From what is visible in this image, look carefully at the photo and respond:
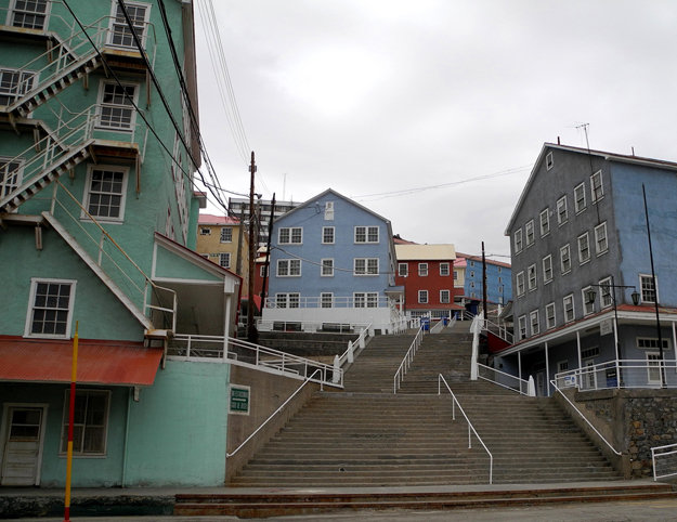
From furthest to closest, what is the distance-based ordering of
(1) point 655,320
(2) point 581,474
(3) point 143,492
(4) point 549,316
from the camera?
(4) point 549,316 → (1) point 655,320 → (2) point 581,474 → (3) point 143,492

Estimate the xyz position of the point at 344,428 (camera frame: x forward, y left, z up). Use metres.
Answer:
(19.64, -0.20, -5.08)

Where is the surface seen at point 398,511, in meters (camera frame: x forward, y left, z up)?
(14.12, -1.30, -5.47)

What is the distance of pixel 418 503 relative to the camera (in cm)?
1432

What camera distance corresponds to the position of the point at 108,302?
57.5ft

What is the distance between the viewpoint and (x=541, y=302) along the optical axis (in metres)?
34.6

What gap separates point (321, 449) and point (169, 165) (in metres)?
10.3

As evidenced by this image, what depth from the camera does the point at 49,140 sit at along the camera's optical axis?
17.9 metres

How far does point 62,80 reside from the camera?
17734mm

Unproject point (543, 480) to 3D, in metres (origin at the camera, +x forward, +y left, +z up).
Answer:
(17.58, -5.56, -5.96)

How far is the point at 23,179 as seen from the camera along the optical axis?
723 inches

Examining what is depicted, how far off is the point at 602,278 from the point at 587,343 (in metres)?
3.00

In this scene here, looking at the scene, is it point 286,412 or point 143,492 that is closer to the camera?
point 143,492

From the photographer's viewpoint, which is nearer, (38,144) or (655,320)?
(38,144)

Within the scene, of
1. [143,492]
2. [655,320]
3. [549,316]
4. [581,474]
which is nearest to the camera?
[143,492]

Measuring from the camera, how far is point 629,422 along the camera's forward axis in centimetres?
1916

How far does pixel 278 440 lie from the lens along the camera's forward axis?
18.6 meters

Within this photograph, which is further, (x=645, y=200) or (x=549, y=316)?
(x=549, y=316)

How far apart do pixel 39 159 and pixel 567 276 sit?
23.9 meters

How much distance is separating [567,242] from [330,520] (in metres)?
23.0

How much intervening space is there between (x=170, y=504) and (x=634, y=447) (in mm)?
13270

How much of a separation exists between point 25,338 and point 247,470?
6716 millimetres

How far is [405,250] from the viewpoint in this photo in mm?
65062
